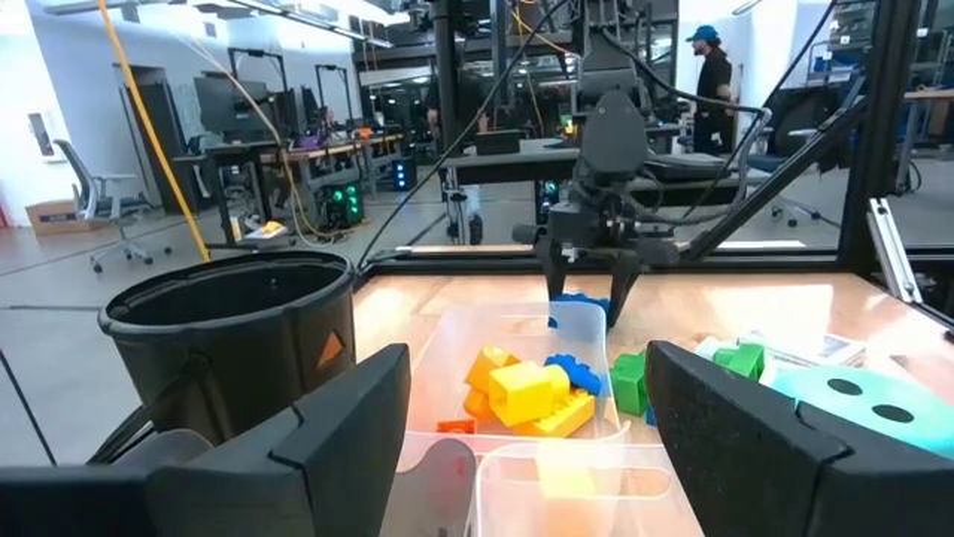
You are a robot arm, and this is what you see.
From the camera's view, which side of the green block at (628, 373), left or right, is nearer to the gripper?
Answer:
left
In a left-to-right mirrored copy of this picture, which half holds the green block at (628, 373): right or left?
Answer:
left
